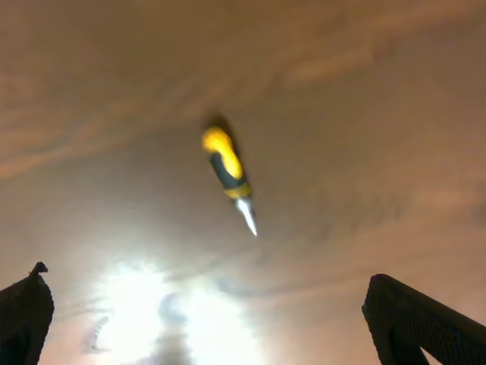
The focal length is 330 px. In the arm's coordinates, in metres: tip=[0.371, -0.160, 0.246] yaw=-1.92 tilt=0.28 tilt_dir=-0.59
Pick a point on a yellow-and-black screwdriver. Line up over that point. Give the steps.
Yellow-and-black screwdriver: at (216, 138)
Spot straight below the gripper: (190, 177)
Error right in the picture ≈ 0.025 m
Error up in the picture ≈ 0.042 m
Picture right, in the arm's axes = (cos(yaw), sin(yaw)) = (cos(-1.92), sin(-1.92)) = (-0.342, -0.940)
Picture up, in the arm's axes = (-sin(yaw), cos(yaw)) = (0.940, -0.342)
Move = error right · picture right + error up · picture up = 0.025 · (-0.342, -0.940) + 0.042 · (0.940, -0.342) = (0.031, -0.038) m
Goal = tip + move = (0.371, -0.160) + (0.031, -0.038) = (0.402, -0.198) m
Length of the move = √(0.031² + (-0.038)²) = 0.049 m
Lined up before the move (within 0.02 m)? 0.049 ≥ 0.02, so no
